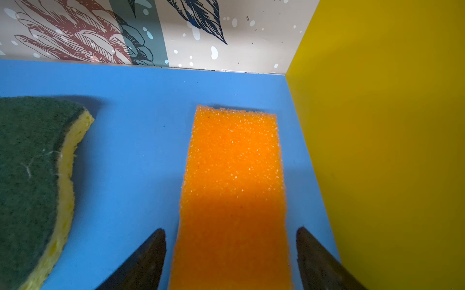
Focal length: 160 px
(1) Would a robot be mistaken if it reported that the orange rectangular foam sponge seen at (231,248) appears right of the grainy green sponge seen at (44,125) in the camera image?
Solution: no
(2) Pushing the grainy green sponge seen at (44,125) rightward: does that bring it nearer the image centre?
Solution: yes
